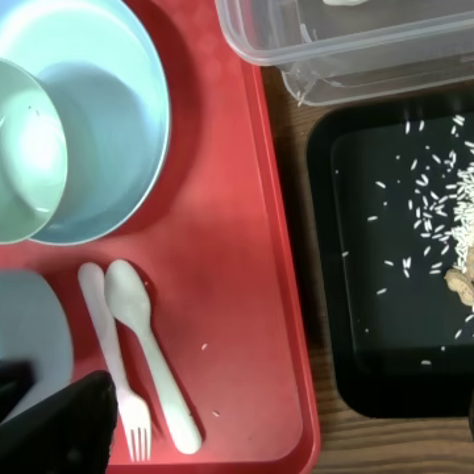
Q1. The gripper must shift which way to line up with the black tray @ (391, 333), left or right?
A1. right

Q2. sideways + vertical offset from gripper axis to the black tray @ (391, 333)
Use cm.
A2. 6.6 cm right; 10.8 cm down

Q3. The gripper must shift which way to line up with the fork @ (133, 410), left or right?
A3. left

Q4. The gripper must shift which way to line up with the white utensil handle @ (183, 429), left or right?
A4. left

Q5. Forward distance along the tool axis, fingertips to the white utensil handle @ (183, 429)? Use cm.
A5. about 16.1 cm

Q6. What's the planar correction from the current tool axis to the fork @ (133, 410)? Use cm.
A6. 12.6 cm left; 19.3 cm down

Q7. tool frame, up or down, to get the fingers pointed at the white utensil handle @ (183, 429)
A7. down

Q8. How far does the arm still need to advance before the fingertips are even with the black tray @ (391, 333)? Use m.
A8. about 0.163 m

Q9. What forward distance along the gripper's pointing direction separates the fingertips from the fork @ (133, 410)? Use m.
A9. about 0.175 m

